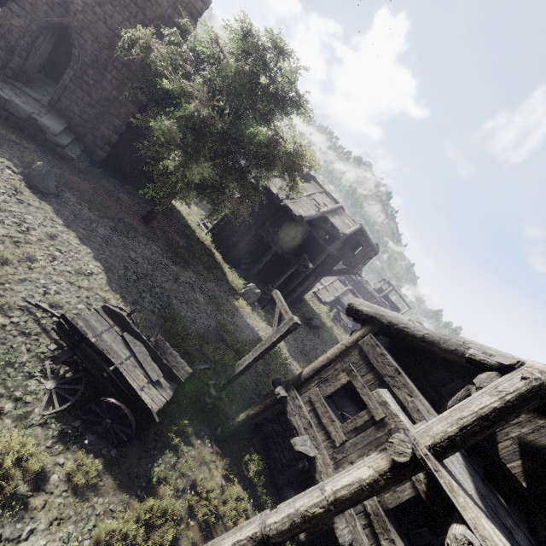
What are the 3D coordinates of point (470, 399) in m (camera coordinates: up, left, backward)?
(-1.64, -2.55, -3.53)

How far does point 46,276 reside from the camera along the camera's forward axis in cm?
784

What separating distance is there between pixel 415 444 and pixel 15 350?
7650mm

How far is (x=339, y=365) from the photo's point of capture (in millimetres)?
7172

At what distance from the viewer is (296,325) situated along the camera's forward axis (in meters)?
7.88

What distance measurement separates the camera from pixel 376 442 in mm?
6098

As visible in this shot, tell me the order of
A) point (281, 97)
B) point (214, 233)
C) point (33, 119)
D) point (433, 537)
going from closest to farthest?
point (433, 537) < point (281, 97) < point (33, 119) < point (214, 233)

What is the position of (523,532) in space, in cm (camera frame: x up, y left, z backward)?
(-420, -404, -441)

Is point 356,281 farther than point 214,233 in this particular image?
Yes

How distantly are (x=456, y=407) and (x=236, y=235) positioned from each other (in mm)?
19551

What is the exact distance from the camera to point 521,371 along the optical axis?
10.9 ft

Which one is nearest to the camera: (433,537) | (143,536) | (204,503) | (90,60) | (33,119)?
(143,536)

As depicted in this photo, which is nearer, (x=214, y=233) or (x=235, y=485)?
(x=235, y=485)

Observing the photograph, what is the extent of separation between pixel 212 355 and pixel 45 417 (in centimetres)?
620

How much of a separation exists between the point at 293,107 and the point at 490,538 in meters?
13.4

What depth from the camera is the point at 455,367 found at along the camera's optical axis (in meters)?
7.31

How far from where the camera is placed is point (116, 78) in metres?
14.8

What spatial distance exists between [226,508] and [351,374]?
472cm

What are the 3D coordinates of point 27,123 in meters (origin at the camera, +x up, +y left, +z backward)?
(7.15, 11.71, -13.04)

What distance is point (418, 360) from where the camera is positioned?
33.2 feet

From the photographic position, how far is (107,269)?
10242mm

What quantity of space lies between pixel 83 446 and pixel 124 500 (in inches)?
53.6

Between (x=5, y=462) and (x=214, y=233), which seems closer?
(x=5, y=462)
